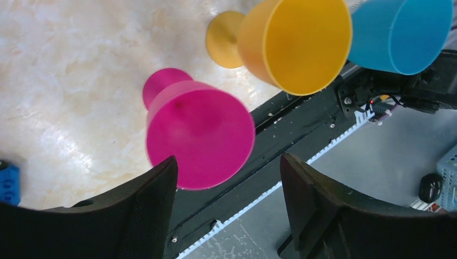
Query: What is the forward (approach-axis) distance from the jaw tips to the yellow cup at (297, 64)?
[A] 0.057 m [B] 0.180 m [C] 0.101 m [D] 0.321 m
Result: C
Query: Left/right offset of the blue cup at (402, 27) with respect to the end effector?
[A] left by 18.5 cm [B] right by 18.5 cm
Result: B
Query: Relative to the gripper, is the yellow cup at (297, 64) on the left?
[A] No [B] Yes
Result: A
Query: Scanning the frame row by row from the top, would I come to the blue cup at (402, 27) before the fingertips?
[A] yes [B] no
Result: A
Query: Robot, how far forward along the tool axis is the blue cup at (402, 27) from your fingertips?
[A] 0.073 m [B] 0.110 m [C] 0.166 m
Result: C
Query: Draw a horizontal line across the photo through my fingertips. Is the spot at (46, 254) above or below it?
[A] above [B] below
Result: B
